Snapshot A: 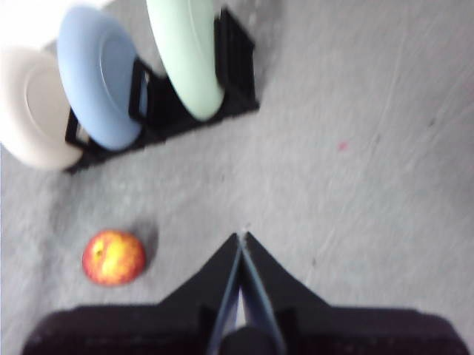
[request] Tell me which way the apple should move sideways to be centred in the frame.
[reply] right
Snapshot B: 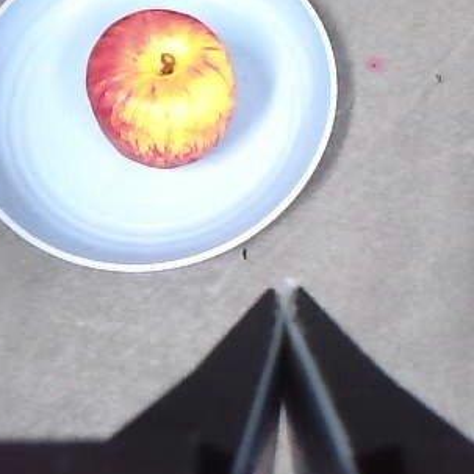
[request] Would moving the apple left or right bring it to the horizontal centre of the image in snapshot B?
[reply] right
